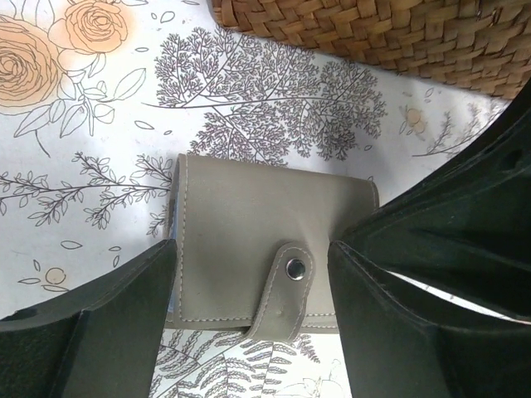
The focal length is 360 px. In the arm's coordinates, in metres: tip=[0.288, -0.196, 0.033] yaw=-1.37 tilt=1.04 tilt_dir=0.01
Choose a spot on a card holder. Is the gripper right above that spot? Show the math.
Card holder: at (257, 215)
Spot straight below the gripper: (247, 247)
Gap right in the picture ≈ 0.004 m
Gap up in the picture ≈ 0.014 m
Picture right, in the arm's axes = (cos(yaw), sin(yaw)) = (cos(-1.37), sin(-1.37)) = (0.199, -0.980)
Picture up, in the arm's axes = (-sin(yaw), cos(yaw)) = (0.980, 0.199)
Move = gap right × picture right + gap up × picture up = 0.004 × (0.199, -0.980) + 0.014 × (0.980, 0.199) = (0.015, -0.001) m
Target = tip + move = (0.288, -0.196) + (0.015, -0.001) = (0.303, -0.197) m
Distance to move = √(0.015² + (-0.001)²) = 0.015 m
Lined up (within 0.02 m)? 0.015 < 0.02, so yes
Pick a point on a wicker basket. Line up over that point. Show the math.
Wicker basket: at (470, 43)
Spot straight below the gripper: (247, 247)
Gap right in the picture ≈ 0.108 m
Gap up in the picture ≈ 0.103 m
Picture right, in the arm's axes = (cos(yaw), sin(yaw)) = (cos(-1.37), sin(-1.37)) = (0.199, -0.980)
Picture up, in the arm's axes = (-sin(yaw), cos(yaw)) = (0.980, 0.199)
Move = gap right × picture right + gap up × picture up = 0.108 × (0.199, -0.980) + 0.103 × (0.980, 0.199) = (0.122, -0.085) m
Target = tip + move = (0.288, -0.196) + (0.122, -0.085) = (0.410, -0.281) m
Distance to move = √(0.122² + (-0.085)²) = 0.149 m
Lined up to begin with (within 0.02 m)? 0.149 ≥ 0.02, so no
